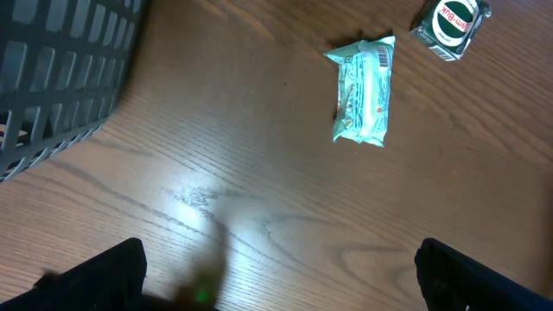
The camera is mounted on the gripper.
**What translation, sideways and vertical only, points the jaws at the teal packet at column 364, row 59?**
Right: 0.091 metres, then up: 0.034 metres.

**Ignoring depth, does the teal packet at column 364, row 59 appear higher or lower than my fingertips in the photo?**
Higher.

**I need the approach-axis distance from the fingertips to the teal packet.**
About 0.244 metres.

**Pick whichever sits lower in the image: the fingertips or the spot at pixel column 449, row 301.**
The spot at pixel column 449, row 301.

